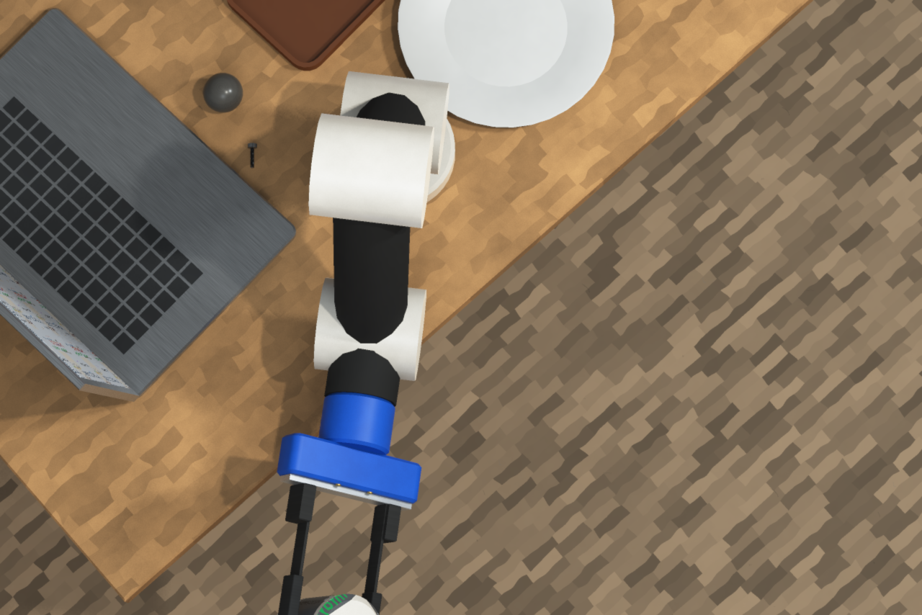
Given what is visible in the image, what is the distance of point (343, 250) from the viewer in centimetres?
195.1

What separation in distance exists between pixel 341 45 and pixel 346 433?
43.2cm

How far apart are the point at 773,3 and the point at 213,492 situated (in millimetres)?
744

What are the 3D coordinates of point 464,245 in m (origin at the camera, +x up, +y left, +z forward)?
(0.061, -0.003, 2.214)

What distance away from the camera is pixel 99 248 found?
7.218 ft

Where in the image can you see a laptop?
(114,217)

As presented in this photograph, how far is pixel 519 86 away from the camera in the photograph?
2.24m

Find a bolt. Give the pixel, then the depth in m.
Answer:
[252,148], 2.225 m

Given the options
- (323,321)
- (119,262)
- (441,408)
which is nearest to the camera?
(323,321)

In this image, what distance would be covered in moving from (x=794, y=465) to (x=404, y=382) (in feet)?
1.78

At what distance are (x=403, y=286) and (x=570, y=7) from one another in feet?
1.33

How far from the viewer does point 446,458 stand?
3044 mm

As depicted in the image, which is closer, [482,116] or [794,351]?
[482,116]

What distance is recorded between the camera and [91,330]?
7.173 feet

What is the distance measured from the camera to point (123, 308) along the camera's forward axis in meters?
2.19

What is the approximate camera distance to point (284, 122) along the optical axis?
2237mm

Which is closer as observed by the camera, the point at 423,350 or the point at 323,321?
the point at 323,321

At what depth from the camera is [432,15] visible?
7.375 ft

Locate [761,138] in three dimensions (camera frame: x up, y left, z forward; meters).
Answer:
(0.236, -0.420, 3.125)
